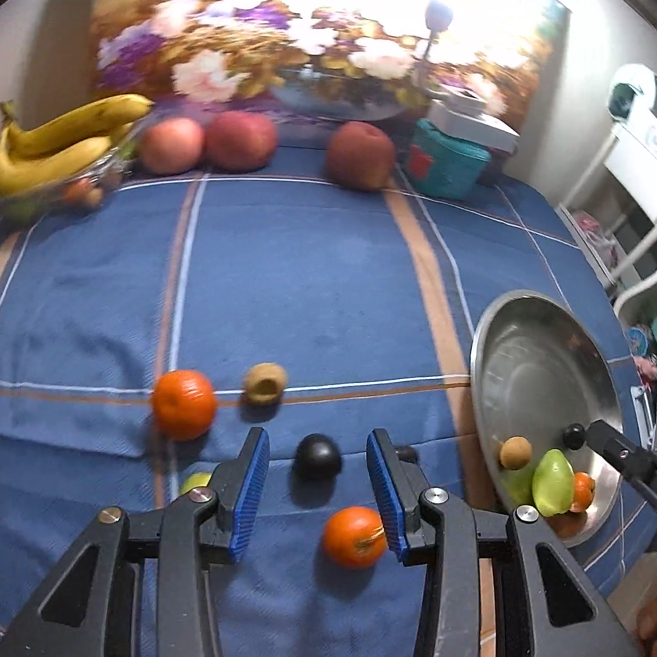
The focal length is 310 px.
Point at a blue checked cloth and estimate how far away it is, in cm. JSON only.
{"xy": [284, 280], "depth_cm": 22.9}
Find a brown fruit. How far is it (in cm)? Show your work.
Location: (265, 383)
Edges: (264, 362), (264, 406)
Size in the image = 406 - 362 = 44 px
True size ≈ 2.5 cm
Depth = focal length · true size / size in the image = 310 · 2.5 / 44 = 17.6 cm
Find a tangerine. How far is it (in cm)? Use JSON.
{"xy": [183, 404], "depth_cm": 15.0}
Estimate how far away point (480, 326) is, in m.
0.208
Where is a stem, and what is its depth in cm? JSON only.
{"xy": [367, 541], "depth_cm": 13.6}
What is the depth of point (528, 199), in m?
0.417
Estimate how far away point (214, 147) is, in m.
0.259
